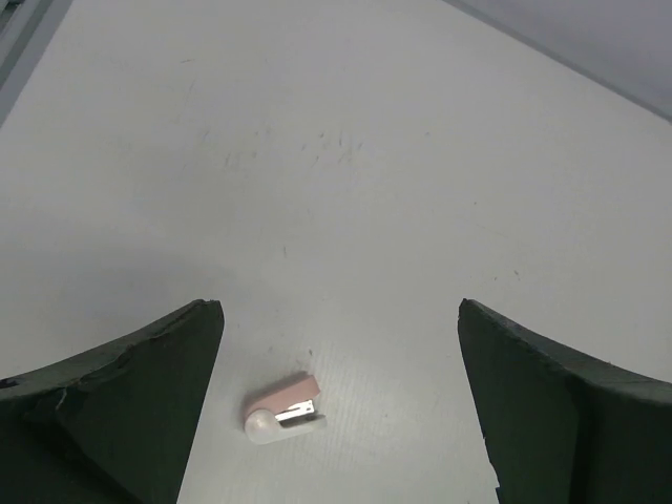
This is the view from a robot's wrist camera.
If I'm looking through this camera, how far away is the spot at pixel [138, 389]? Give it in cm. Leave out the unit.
9.1
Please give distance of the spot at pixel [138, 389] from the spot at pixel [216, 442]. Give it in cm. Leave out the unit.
26.6
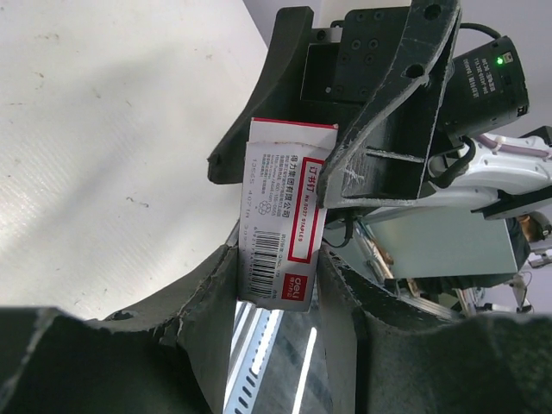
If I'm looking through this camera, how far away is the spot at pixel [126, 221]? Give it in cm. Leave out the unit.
27.5
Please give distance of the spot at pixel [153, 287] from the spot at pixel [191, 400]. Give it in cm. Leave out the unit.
22.1
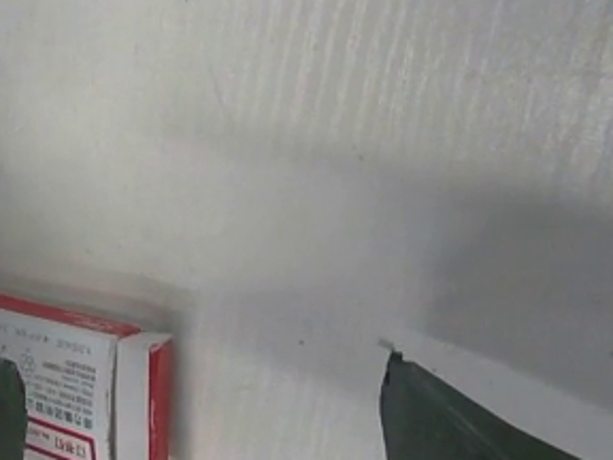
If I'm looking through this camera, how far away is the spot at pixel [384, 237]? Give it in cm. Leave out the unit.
16.4
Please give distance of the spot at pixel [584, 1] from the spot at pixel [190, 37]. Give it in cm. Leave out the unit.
7.9
